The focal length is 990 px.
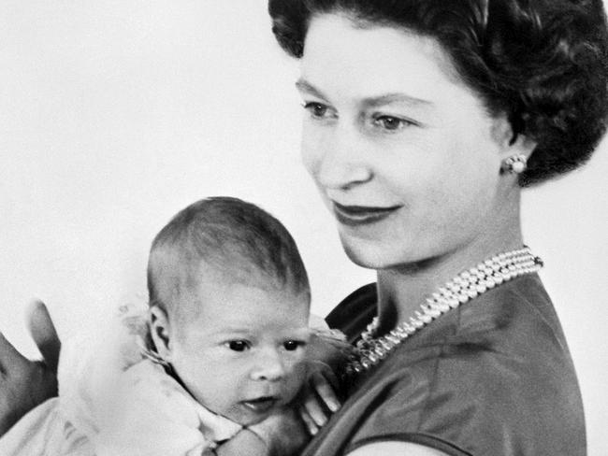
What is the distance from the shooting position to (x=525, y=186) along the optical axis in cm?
102

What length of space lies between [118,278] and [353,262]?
257 millimetres

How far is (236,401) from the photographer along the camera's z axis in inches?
37.2

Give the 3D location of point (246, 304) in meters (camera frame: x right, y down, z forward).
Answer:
(-0.05, 0.07, 0.93)

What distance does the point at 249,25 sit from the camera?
3.60 feet

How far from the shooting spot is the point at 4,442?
1074mm

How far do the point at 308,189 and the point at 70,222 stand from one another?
266mm

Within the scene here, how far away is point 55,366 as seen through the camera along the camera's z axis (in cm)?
108

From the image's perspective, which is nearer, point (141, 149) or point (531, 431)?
point (531, 431)

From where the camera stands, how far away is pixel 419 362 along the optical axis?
2.84ft

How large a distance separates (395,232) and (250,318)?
159mm

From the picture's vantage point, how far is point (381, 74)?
2.92 feet

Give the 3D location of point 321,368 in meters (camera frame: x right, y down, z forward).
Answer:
(0.02, 0.14, 1.00)

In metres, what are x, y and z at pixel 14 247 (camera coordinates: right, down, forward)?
(-0.32, 0.02, 1.11)

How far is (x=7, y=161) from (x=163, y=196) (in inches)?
7.1

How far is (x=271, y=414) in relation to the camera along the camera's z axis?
953 millimetres

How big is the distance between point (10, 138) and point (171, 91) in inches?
7.3

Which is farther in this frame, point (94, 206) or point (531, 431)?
point (94, 206)

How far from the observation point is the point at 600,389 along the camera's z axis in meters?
1.23

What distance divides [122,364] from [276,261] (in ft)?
0.65
